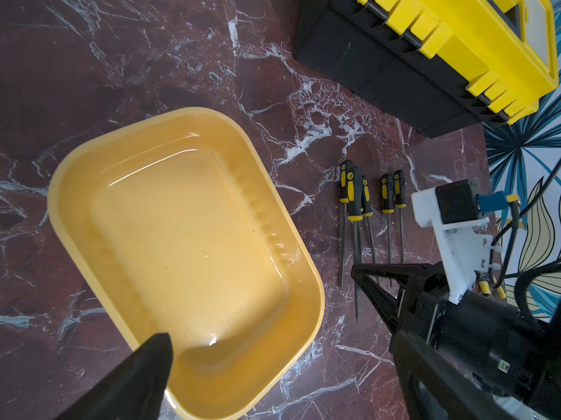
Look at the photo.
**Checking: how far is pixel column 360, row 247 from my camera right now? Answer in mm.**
367 mm from the camera.

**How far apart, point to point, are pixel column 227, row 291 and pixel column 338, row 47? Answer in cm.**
It's about 33 cm.

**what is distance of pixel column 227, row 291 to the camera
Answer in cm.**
About 27 cm.

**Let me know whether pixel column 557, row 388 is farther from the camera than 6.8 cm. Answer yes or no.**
yes

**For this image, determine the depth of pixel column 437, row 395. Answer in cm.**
The depth is 7 cm.

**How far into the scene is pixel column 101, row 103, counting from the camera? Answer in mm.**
Around 238 mm.

